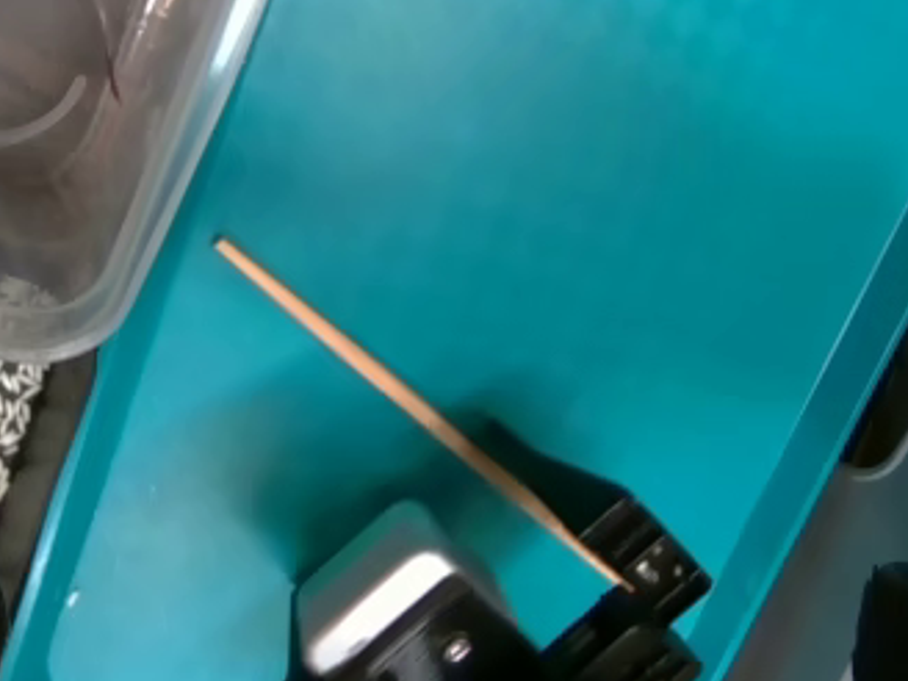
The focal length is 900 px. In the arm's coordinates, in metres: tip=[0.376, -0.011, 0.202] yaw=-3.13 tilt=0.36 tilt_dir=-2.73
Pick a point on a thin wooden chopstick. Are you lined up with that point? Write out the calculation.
Thin wooden chopstick: at (333, 339)
Spot straight below the gripper: (215, 187)
Offset right in the image ≈ 0.035 m
Offset up in the image ≈ -0.054 m
Image right, in the arm's axes = (cos(yaw), sin(yaw)) = (cos(-3.13), sin(-3.13)) = (-1.000, -0.012)
Image up, in the arm's axes = (-sin(yaw), cos(yaw)) = (0.012, -1.000)
Move = offset right × image right + offset up × image up = 0.035 × (-1.000, -0.012) + (-0.054) × (0.012, -1.000) = (-0.036, 0.054) m
Target = tip + move = (0.376, -0.011) + (-0.036, 0.054) = (0.340, 0.043) m
Distance to move = √((-0.036)² + 0.054²) = 0.065 m
Lined up (within 0.02 m)? 0.065 ≥ 0.02, so no
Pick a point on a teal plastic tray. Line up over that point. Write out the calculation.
Teal plastic tray: at (646, 51)
Spot straight below the gripper: (215, 187)
Offset right in the image ≈ 0.149 m
Offset up in the image ≈ 0.039 m
Image right, in the arm's axes = (cos(yaw), sin(yaw)) = (cos(-3.13), sin(-3.13)) = (-1.000, -0.012)
Image up, in the arm's axes = (-sin(yaw), cos(yaw)) = (0.012, -1.000)
Move = offset right × image right + offset up × image up = 0.149 × (-1.000, -0.012) + 0.039 × (0.012, -1.000) = (-0.149, -0.041) m
Target = tip + move = (0.376, -0.011) + (-0.149, -0.041) = (0.227, -0.052) m
Distance to move = √((-0.149)² + (-0.041)²) = 0.155 m
Lined up already (within 0.02 m)? 0.155 ≥ 0.02, so no
